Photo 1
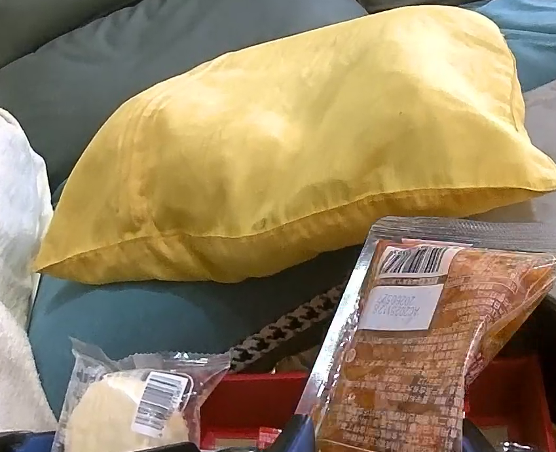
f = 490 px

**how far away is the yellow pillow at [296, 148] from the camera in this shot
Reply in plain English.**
The yellow pillow at [296, 148] has a depth from the camera of 0.325 m.

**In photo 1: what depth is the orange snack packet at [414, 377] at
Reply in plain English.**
The z-distance from the camera to the orange snack packet at [414, 377] is 0.127 m.

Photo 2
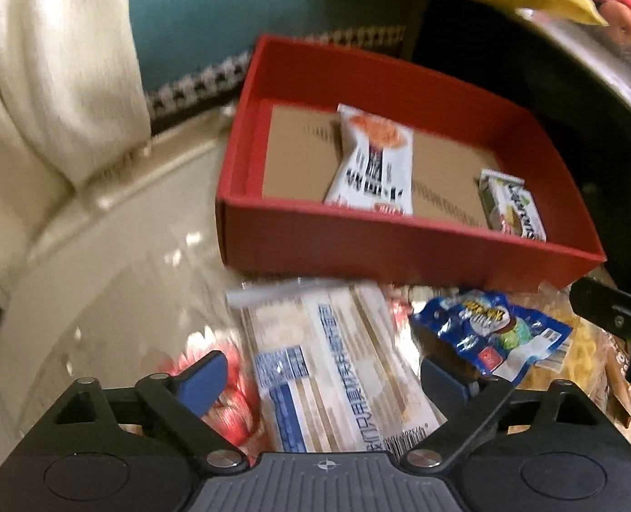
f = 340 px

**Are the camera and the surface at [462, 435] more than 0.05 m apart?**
Yes.

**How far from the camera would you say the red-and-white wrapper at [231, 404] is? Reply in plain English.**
The scene depth at the red-and-white wrapper at [231, 404] is 0.184 m.

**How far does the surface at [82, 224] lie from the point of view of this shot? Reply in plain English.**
The surface at [82, 224] appears at a camera distance of 0.235 m.

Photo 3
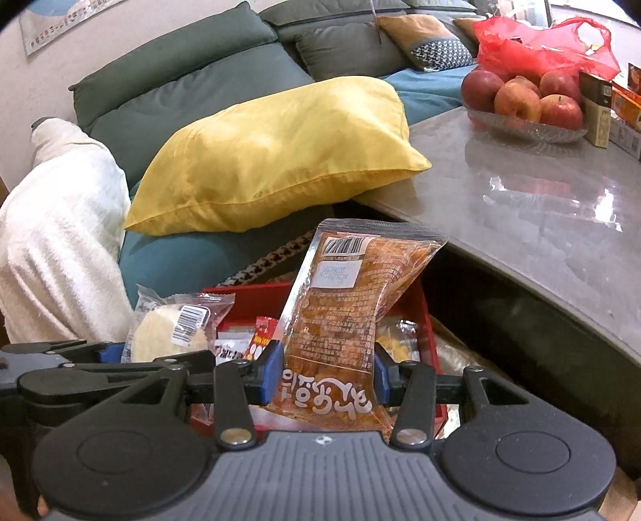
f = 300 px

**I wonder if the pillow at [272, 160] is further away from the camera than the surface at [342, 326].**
Yes.

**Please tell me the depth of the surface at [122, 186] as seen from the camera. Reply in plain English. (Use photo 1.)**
The surface at [122, 186] lies at roughly 0.370 m from the camera.

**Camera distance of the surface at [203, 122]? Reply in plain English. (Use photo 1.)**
Along the camera's viewing axis, the surface at [203, 122] is 0.356 m out.

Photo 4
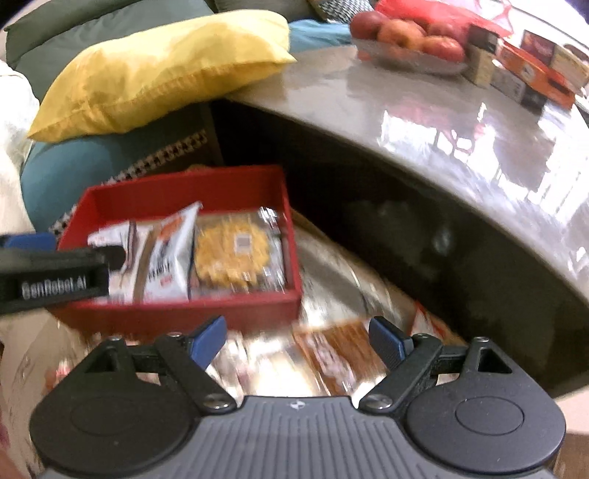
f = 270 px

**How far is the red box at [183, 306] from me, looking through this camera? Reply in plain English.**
The red box at [183, 306] appears at a camera distance of 0.213 m.

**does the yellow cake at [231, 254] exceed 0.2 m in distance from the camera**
Yes.

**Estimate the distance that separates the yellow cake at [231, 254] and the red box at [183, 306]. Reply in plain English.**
The straight-line distance between the yellow cake at [231, 254] and the red box at [183, 306] is 0.074 m.

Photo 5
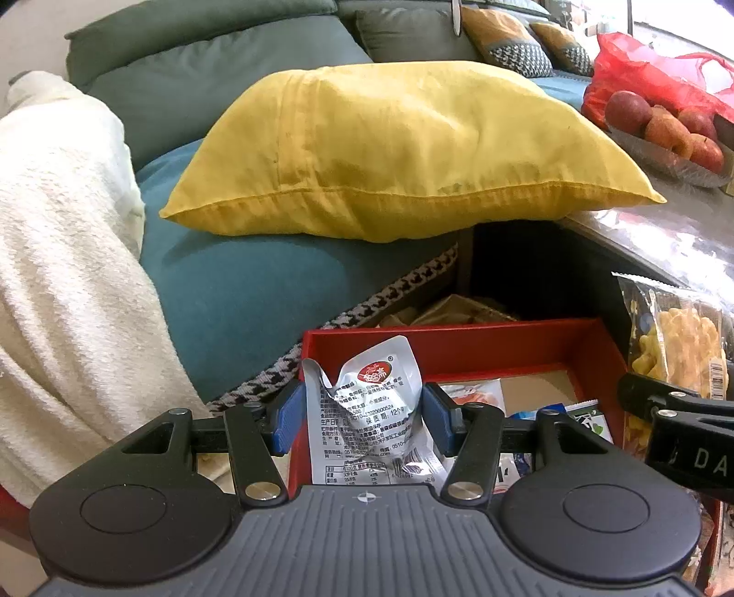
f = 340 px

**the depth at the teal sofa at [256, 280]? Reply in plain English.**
The teal sofa at [256, 280] lies at roughly 0.256 m from the camera.

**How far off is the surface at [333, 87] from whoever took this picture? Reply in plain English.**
The photo places the surface at [333, 87] at a depth of 0.235 m.

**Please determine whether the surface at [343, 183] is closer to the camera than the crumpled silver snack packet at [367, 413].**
No.

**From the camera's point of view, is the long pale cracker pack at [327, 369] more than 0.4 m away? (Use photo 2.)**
No.

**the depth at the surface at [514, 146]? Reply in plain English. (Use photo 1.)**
The z-distance from the camera to the surface at [514, 146] is 0.234 m.

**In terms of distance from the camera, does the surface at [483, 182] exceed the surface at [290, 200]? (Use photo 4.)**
No.

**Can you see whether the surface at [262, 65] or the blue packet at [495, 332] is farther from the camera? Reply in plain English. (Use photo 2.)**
Of the surface at [262, 65] and the blue packet at [495, 332], the one sitting further away is the surface at [262, 65].

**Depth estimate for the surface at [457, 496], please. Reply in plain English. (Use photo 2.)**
The estimated depth of the surface at [457, 496] from the camera is 0.045 m.

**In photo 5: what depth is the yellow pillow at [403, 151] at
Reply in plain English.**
Judging by eye, the yellow pillow at [403, 151] is 0.226 m from the camera.

